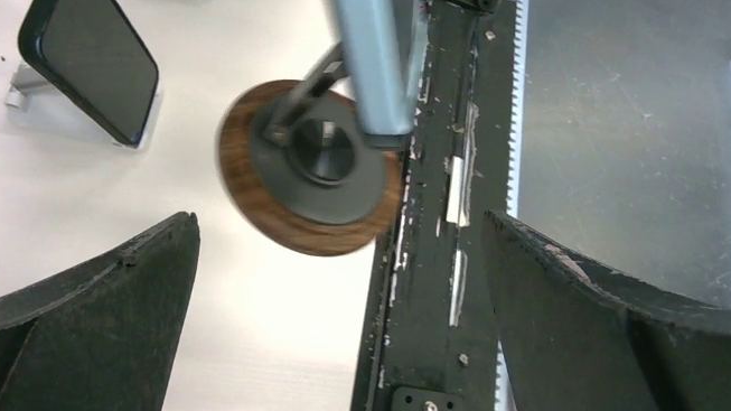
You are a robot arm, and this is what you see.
Operator: If you guide a person facing the camera toward the phone at pixel (x=81, y=47) by clock directions, with 12 straight ahead, is it closer to 9 o'clock or 3 o'clock?
Robot: 3 o'clock
Operator: If you kept only the pixel columns with index above width / 2, would the part of the white stand at pixel (x=41, y=110) still be visible?
Robot: no
